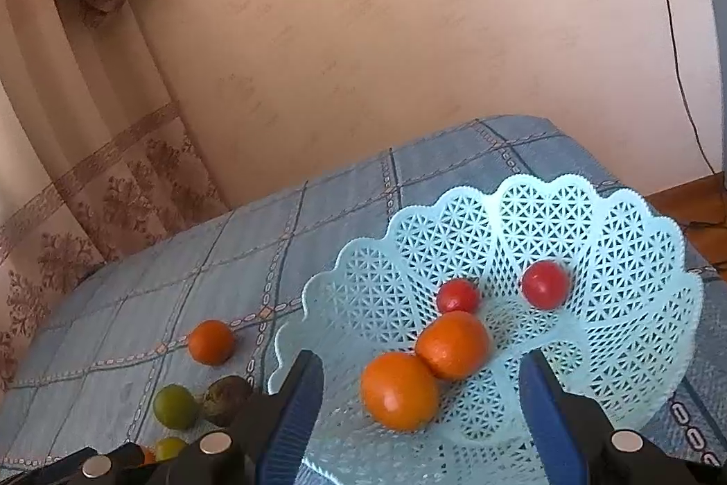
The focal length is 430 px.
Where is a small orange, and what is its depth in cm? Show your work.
Location: (454, 344)
Edges: (430, 368), (481, 323)
Size in the image = sqrt((481 - 430)^2 + (368 - 323)^2) = 68 px
Actual size ≈ 3.5 cm
Depth = focal length * actual size / size in the image = 430 * 3.5 / 68 = 22.1 cm
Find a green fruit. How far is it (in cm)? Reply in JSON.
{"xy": [173, 404], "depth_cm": 25.9}
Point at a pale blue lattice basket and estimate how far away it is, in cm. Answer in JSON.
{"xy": [620, 344], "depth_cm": 19.4}
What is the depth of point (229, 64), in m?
1.03
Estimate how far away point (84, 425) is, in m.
0.29
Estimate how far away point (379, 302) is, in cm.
27.7
